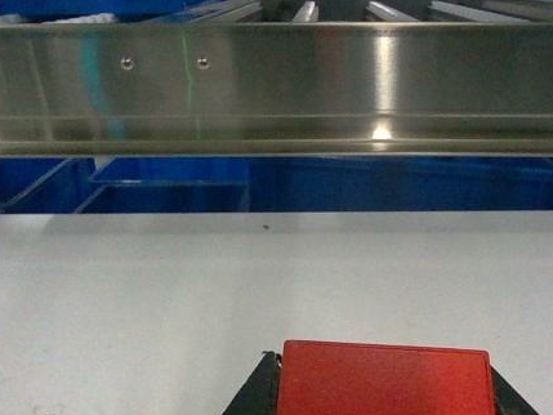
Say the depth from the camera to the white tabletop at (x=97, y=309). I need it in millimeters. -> Around 404 mm
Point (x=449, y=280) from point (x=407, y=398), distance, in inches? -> Around 13.8 in
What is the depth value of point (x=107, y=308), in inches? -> Around 15.9 in
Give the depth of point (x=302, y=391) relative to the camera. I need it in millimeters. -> Around 78 mm
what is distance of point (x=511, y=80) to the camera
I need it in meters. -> Around 0.386 m
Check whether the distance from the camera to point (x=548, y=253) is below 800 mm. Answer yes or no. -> Yes
